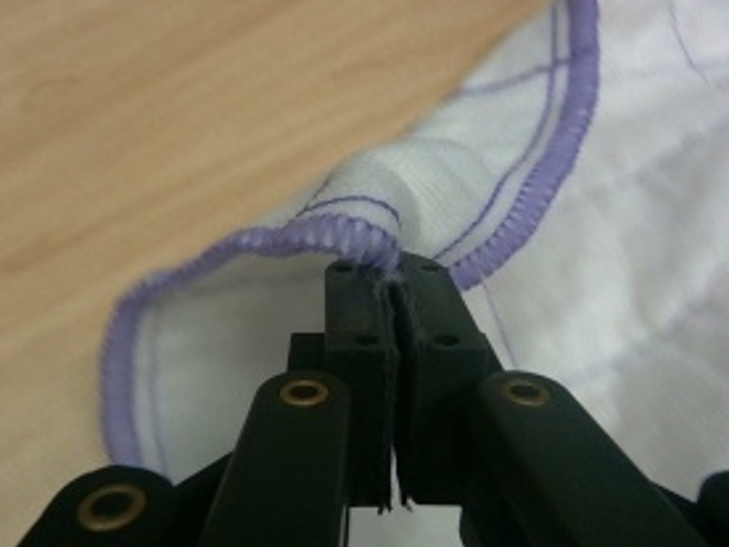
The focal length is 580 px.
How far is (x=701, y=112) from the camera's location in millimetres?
185

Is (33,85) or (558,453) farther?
(33,85)

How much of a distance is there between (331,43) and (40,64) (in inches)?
4.00

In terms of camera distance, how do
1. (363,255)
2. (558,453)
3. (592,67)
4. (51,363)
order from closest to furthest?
(558,453) → (363,255) → (51,363) → (592,67)

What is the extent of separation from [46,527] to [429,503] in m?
0.051

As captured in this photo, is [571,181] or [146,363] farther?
[571,181]

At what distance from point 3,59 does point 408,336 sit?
0.192m

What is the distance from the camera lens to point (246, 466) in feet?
0.194

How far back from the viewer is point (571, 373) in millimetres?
143

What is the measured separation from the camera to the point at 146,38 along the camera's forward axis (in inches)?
7.90

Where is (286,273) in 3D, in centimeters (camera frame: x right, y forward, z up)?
(-2.1, 14.9, 0.0)

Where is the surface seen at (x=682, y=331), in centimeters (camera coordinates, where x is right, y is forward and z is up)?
(8.0, 14.8, -1.5)

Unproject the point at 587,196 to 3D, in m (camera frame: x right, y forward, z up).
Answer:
(0.064, 0.169, 0.022)

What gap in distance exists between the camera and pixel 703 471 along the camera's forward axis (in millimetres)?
127

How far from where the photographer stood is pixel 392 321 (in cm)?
9.5

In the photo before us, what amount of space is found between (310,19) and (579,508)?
0.636 feet

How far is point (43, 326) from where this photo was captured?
14.5 centimetres

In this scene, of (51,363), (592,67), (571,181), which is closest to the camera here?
(51,363)

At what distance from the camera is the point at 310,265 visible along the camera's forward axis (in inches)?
5.92

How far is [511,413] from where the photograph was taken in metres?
0.071

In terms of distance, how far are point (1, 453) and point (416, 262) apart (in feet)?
0.350

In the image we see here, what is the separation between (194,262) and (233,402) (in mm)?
42

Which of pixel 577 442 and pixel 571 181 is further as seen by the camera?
pixel 571 181
